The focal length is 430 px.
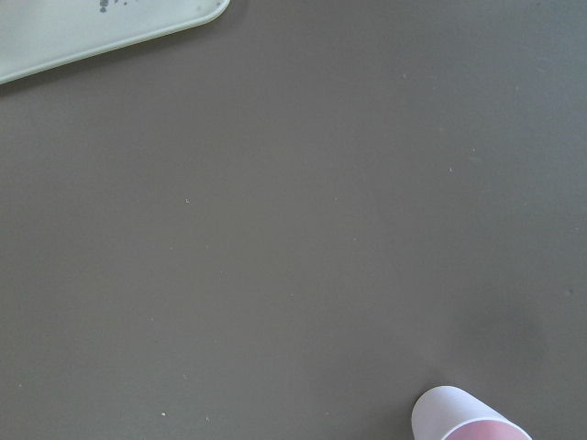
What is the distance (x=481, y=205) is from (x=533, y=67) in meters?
0.12

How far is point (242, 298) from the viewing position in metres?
0.36

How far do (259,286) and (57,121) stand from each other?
0.22 meters

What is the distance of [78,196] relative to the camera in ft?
1.19

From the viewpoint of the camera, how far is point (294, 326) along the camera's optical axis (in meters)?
0.36

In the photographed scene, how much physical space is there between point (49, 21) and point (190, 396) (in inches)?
13.28

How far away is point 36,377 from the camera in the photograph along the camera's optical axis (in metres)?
0.36

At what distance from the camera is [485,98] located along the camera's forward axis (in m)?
0.36

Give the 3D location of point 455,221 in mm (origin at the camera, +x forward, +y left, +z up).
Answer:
(358, -135, 1)

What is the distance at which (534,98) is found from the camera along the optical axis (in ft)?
1.17

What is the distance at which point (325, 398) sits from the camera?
0.36 meters

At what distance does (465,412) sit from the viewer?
0.30m

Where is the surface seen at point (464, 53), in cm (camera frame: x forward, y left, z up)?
(35.7, -14.3, 14.2)

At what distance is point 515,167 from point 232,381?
298 millimetres

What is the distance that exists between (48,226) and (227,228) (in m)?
0.15

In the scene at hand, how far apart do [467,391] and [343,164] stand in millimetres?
218

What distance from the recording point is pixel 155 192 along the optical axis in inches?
14.19

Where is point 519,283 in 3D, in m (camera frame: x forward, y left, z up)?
(0.357, -0.189, -0.051)
